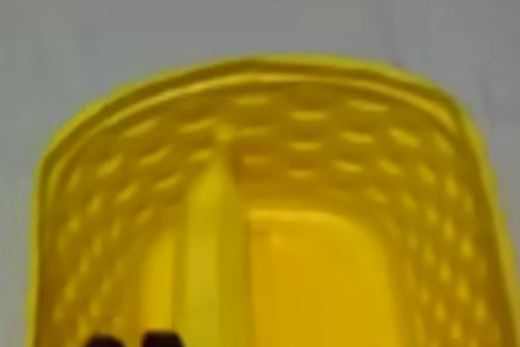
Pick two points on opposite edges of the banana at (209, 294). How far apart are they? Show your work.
Physical size ~ 3.6 cm
Endpoints: (176, 297), (250, 291)
Apparent size = sqrt((250 - 176)**2 + (297 - 291)**2) = 74 px
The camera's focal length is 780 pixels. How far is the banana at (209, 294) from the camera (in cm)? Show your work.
Distance = focal length * physical size / apparent size = 780 * 3.6 / 74 = 37.9 cm
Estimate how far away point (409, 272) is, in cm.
36.2
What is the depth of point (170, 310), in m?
0.382
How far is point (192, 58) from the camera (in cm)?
47.0
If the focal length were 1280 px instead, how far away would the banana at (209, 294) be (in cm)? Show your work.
Distance = focal length * physical size / apparent size = 1280 * 3.6 / 74 = 62.3 cm
